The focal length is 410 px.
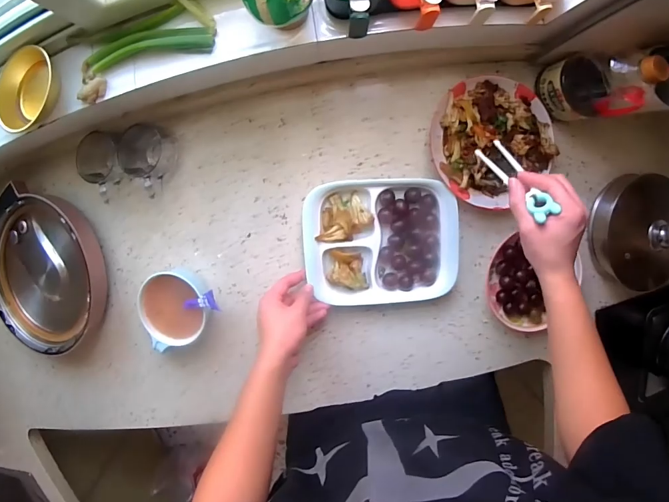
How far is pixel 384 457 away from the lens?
39.0 cm

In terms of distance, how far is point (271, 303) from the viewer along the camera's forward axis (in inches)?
22.55

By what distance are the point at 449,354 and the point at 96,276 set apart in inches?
24.20

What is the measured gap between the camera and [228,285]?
647 mm

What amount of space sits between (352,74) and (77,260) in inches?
22.10

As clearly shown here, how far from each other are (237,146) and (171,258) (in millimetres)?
210

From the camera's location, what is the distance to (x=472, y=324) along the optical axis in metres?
0.66

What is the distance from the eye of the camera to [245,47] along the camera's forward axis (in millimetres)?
444

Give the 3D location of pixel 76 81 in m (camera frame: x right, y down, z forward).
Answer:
(-0.358, -0.221, 0.444)

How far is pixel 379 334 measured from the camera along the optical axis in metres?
0.67

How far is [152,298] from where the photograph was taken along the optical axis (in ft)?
1.96

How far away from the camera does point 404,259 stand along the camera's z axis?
622mm

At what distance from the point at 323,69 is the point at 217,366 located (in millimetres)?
501

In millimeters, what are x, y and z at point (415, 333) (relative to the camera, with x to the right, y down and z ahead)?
(131, 136, 663)

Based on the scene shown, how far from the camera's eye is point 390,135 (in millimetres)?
610

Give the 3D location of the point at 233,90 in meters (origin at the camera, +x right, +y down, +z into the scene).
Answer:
(-0.150, -0.227, 0.552)

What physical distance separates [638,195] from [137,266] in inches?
33.32

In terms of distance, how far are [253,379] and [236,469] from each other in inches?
4.62
